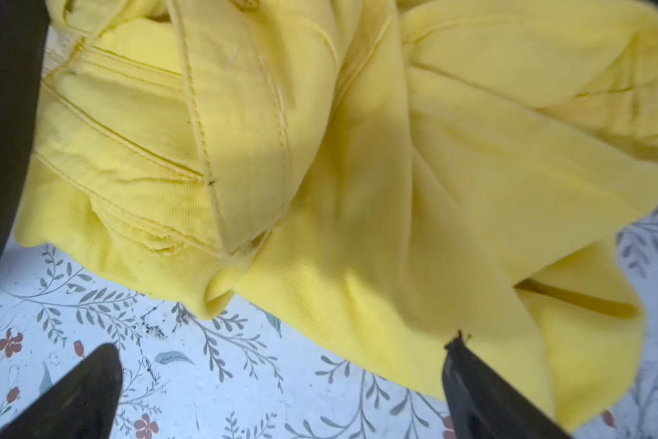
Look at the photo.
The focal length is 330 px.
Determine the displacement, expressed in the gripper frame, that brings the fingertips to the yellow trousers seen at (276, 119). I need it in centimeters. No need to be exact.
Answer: Left: 0 centimeters, up: 5 centimeters, forward: 6 centimeters.
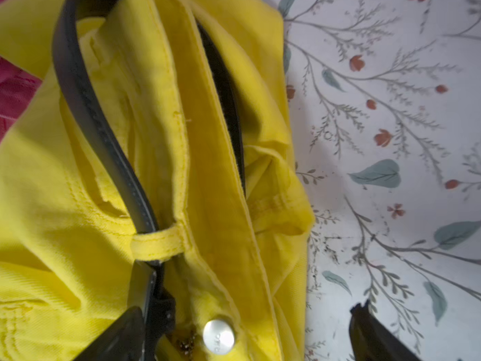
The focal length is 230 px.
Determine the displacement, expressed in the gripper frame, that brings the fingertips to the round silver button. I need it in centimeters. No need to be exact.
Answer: Left: 1 centimeter, down: 2 centimeters, forward: 1 centimeter.
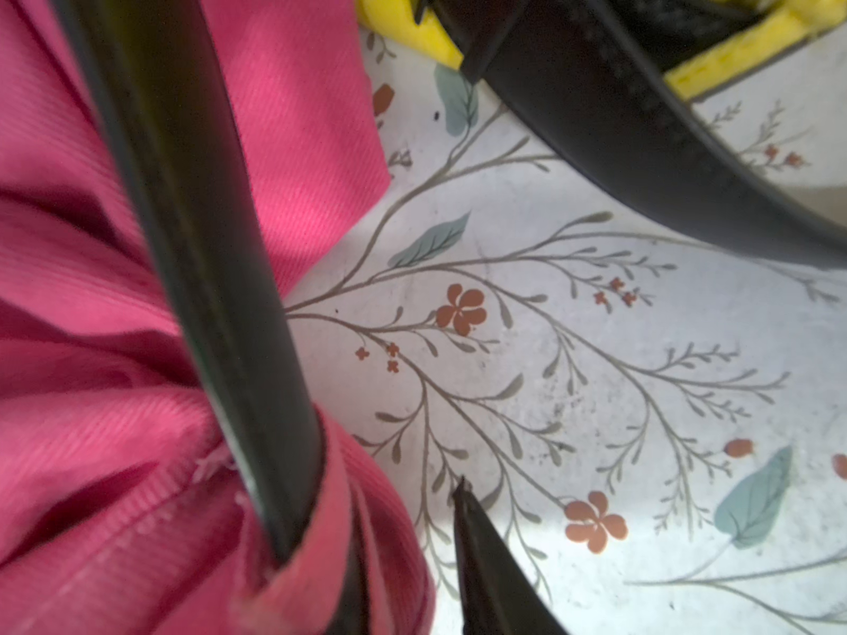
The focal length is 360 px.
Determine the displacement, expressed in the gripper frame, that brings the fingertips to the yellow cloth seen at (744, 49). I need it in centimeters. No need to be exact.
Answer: Right: 7 centimeters, up: 10 centimeters, forward: 2 centimeters.
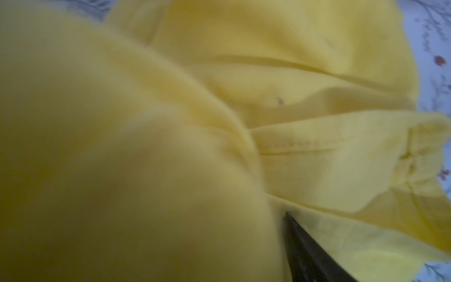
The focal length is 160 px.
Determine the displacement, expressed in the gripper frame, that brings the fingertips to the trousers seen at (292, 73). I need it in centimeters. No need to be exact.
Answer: Right: 4 centimeters, up: 8 centimeters, forward: 3 centimeters.
